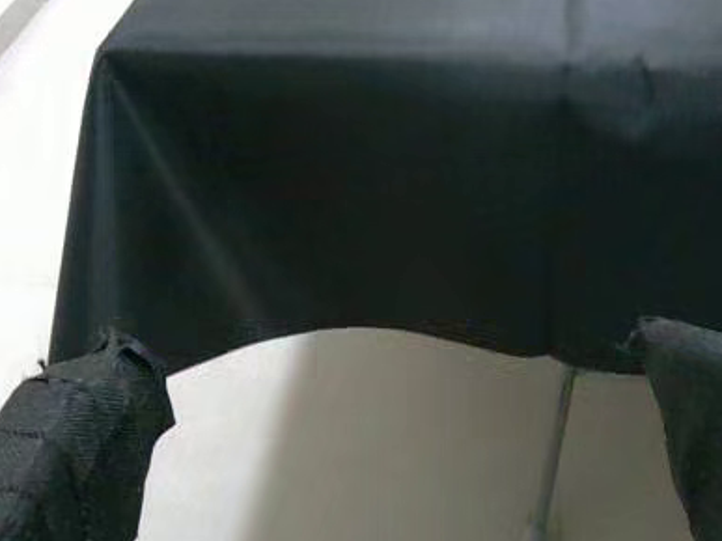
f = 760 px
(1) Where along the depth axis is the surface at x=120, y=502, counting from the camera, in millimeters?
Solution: 83 mm.
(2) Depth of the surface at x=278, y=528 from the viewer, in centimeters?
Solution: 88.7 cm.
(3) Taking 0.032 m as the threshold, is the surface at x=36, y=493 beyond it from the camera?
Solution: Yes.
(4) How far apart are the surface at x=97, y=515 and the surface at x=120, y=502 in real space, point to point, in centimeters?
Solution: 0.7 cm.
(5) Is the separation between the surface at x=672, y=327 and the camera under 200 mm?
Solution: Yes.
